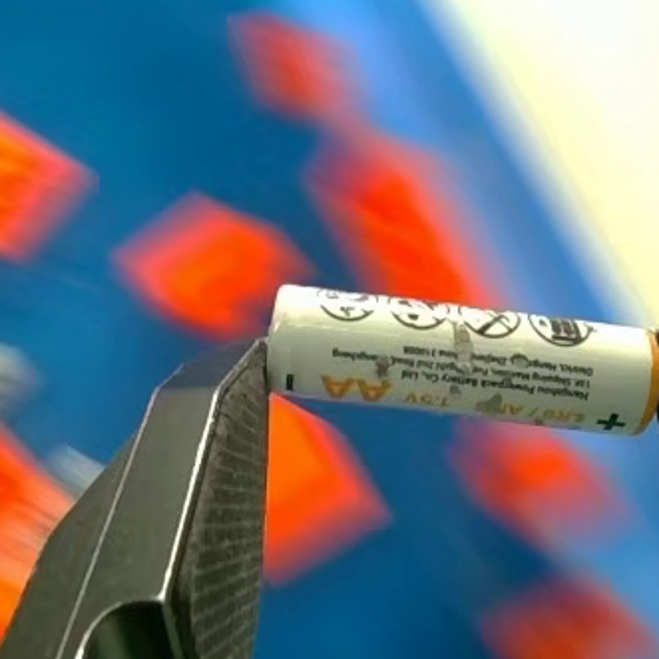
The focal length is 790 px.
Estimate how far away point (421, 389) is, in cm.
9.8
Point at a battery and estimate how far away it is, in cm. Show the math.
Pixel: (347, 347)
Edge pixels: (458, 413), (471, 306)
Size in pixels = √((471 - 458)² + (413 - 306)²) = 108 px
Actual size ≈ 1.4 cm
Depth = focal length · actual size / size in pixels = 790 · 1.4 / 108 = 10.2 cm
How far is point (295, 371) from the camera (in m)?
0.099
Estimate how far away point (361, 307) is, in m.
0.101
